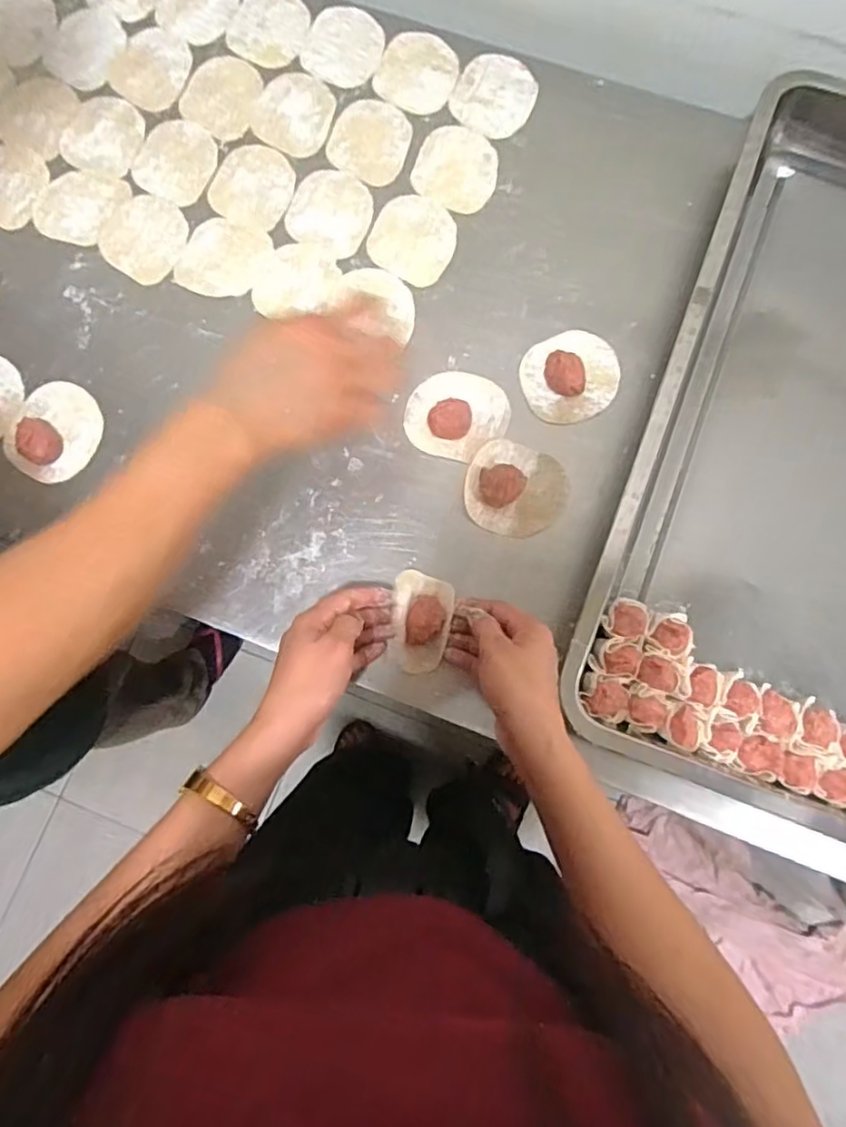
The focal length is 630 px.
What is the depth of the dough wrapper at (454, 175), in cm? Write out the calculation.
Endpoints: (419, 149), (495, 187)
True span ≈ 7.8 cm
Apparent span = √((495 - 419)² + (187 - 149)²) = 85 px
Depth = focal length × true span / apparent span = 630 × 7.8 / 85 = 57.8 cm
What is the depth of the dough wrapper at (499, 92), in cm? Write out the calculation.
Endpoints: (514, 58), (477, 133)
True span ≈ 7.9 cm
Apparent span = √((514 - 477)² + (133 - 58)²) = 84 px
Depth = focal length × true span / apparent span = 630 × 7.9 / 84 = 59.2 cm
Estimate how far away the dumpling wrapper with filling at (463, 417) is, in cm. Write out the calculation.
Endpoints: (403, 417), (510, 417)
True span ≈ 9.0 cm
Apparent span = 510 - 403 = 107 px
Depth = focal length × true span / apparent span = 630 × 9.0 / 107 = 53.0 cm
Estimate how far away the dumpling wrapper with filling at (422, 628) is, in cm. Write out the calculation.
Endpoints: (418, 571), (413, 674)
True span ≈ 7.9 cm
Apparent span = √((418 - 413)² + (674 - 571)²) = 103 px
Depth = focal length × true span / apparent span = 630 × 7.9 / 103 = 48.3 cm
